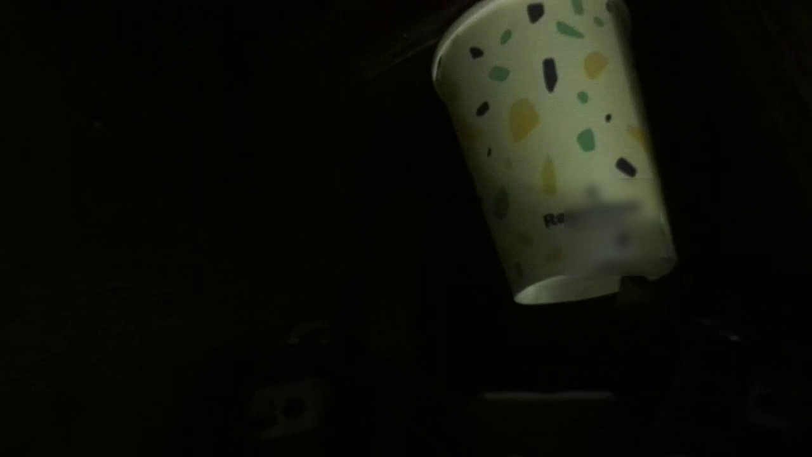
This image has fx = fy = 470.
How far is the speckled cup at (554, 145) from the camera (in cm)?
17.7
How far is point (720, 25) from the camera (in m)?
0.151
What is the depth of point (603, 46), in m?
0.182
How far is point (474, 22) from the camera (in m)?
0.195
